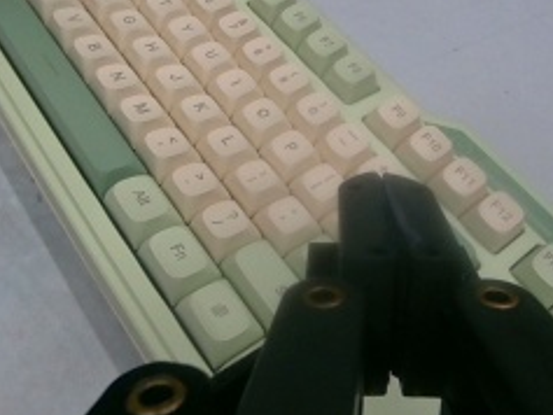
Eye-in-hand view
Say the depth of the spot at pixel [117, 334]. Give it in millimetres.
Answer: 174
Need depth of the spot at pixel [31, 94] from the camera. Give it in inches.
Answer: 8.0
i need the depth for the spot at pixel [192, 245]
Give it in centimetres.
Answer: 16.4
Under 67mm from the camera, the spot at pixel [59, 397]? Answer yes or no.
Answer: No
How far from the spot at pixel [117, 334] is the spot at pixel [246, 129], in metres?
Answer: 0.085
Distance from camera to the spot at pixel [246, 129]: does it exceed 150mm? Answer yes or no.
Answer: Yes
